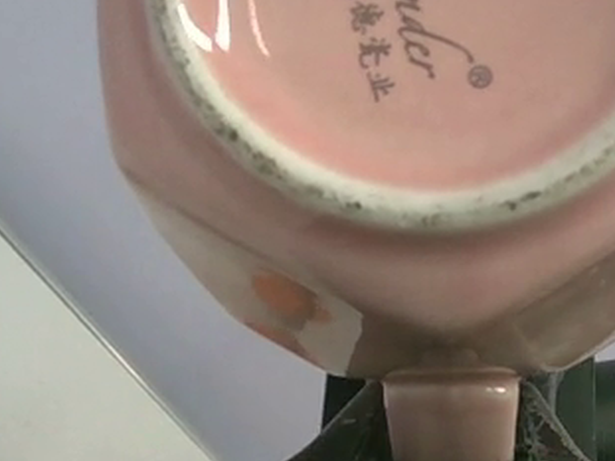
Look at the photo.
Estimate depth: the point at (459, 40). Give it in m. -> Around 0.073 m.
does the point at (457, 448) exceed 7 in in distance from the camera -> No
